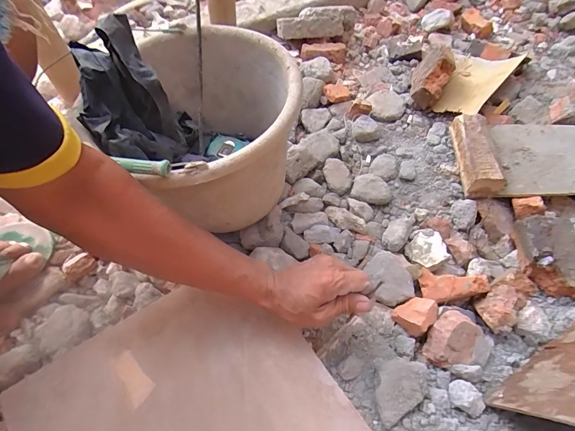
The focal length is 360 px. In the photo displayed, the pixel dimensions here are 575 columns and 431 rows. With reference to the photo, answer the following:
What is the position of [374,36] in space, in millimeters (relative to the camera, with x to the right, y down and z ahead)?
(226, -460, 905)

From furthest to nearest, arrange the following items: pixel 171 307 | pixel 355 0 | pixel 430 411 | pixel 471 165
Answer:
pixel 355 0 → pixel 471 165 → pixel 171 307 → pixel 430 411

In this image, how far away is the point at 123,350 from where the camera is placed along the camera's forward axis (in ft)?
1.407

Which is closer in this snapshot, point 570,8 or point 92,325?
point 92,325

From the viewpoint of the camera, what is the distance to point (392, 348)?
1.524ft

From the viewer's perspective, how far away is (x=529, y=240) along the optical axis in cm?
50.0

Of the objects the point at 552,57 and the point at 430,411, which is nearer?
the point at 430,411

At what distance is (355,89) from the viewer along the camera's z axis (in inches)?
30.51

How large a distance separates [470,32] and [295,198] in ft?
2.254

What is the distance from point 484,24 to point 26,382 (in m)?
1.125

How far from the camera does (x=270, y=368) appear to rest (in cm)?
40.8

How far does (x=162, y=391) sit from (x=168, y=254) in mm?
162

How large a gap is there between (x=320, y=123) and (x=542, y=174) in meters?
0.409

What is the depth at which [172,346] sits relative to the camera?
43.2 centimetres

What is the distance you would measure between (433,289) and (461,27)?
2.454 ft

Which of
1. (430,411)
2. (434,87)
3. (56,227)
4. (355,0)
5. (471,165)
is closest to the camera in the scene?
(56,227)

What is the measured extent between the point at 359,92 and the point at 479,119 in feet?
0.844

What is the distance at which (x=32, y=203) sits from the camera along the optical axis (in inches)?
12.38

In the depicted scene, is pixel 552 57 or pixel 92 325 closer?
pixel 92 325

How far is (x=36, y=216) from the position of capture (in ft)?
1.071

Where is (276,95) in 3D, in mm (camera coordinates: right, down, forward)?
(-15, -179, 538)

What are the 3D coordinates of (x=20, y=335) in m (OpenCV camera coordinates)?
(-0.353, 0.159, 0.504)

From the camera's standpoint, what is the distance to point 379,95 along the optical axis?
74.2 cm
